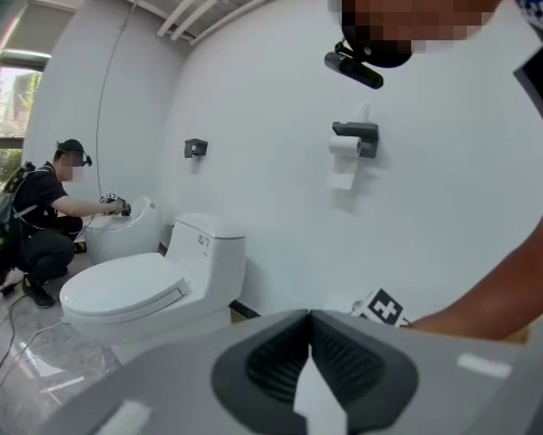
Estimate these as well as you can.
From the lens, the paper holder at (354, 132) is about 0.6 m away.
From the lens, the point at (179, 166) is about 1.5 m away.
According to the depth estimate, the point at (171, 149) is 1.7 m from the camera.
